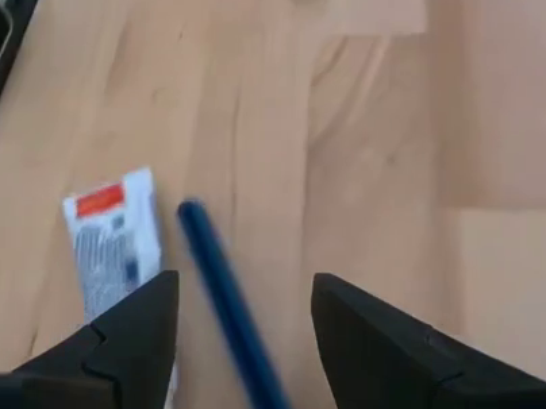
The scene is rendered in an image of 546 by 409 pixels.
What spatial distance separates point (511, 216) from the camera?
0.154 metres

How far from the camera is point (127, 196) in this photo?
0.508 feet

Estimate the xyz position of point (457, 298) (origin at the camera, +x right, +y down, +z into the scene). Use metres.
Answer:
(0.056, 0.029, 0.144)

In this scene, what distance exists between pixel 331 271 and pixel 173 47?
0.124 m

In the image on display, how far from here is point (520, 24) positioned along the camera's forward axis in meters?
0.186

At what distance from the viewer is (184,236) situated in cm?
15.7

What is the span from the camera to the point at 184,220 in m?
0.156

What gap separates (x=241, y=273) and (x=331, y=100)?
78mm

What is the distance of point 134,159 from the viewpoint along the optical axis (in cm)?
17.4

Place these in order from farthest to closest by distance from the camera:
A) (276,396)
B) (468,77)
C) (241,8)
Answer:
(241,8), (468,77), (276,396)

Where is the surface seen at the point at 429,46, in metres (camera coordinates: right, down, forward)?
(0.061, -0.063, 0.185)

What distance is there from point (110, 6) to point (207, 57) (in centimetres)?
6.6

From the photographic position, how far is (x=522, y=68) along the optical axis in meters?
0.177

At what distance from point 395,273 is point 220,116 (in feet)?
0.294

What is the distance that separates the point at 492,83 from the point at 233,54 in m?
0.102

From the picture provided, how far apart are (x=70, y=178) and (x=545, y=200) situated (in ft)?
0.565

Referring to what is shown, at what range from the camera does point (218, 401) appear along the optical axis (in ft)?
0.443

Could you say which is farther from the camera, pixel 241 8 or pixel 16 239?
pixel 241 8

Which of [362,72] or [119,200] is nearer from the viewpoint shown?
[119,200]

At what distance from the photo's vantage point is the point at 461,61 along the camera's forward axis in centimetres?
18.1

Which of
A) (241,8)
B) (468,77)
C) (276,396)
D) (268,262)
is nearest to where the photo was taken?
(276,396)

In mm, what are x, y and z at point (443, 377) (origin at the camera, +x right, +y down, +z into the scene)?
(23, 24, 64)

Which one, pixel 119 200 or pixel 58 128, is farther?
pixel 58 128
